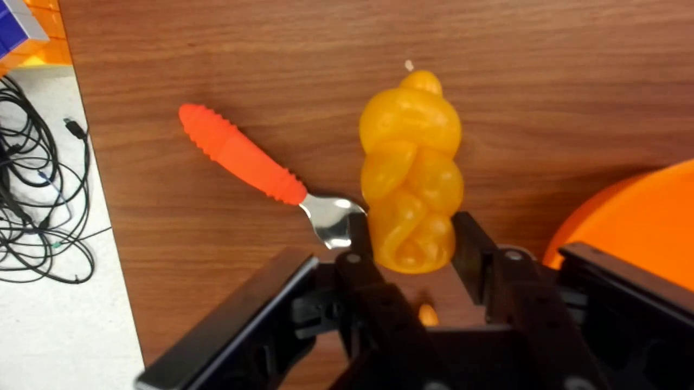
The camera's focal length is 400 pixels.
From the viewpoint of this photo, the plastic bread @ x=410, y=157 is 0.145m away.
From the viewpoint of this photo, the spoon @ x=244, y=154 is 0.216m away.
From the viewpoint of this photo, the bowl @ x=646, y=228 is 0.225m away.
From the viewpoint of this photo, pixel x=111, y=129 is 0.234m away.
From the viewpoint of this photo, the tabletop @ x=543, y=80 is 0.208m away.
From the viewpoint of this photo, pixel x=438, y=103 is 0.145m away.
